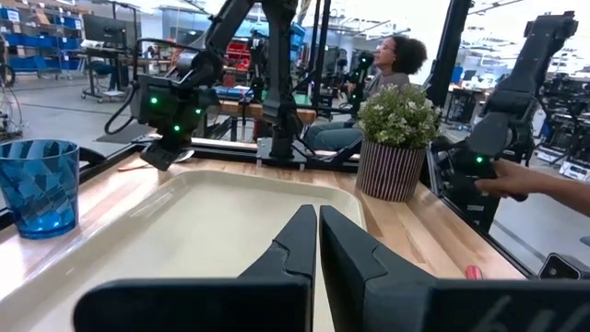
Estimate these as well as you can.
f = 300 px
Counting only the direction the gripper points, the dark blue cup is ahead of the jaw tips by 23.5 centimeters.
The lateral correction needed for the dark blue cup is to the left.
